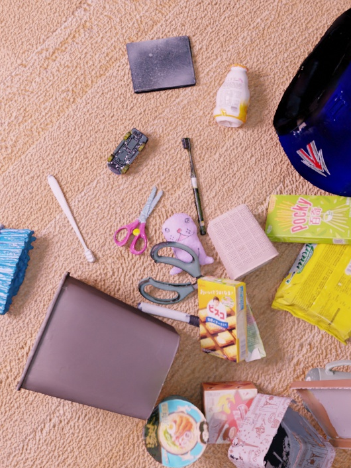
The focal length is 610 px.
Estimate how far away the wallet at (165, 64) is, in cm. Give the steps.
Endpoints: (129, 68), (192, 59)
True size ≈ 11.8 cm
Size in the image = sqrt((192 - 129)^2 + (68 - 59)^2) = 64 px
Depth = focal length * true size / size in the image = 610 * 11.8 / 64 = 112.5 cm
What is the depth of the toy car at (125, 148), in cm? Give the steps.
Endpoints: (141, 132), (112, 171)
True size ≈ 9.0 cm
Size in the image = sqrt((141 - 112)^2 + (171 - 132)^2) = 49 px
Depth = focal length * true size / size in the image = 610 * 9.0 / 49 = 112.0 cm
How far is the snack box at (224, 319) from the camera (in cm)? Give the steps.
Endpoints: (220, 278), (223, 358)
True size ≈ 14.1 cm
Size in the image = sqrt((223 - 220)^2 + (358 - 278)^2) = 80 px
Depth = focal length * true size / size in the image = 610 * 14.1 / 80 = 107.5 cm
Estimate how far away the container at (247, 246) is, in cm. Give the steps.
Endpoints: (223, 213), (256, 268)
True size ≈ 11.5 cm
Size in the image = sqrt((256 - 223)^2 + (268 - 213)^2) = 64 px
Depth = focal length * true size / size in the image = 610 * 11.5 / 64 = 109.6 cm
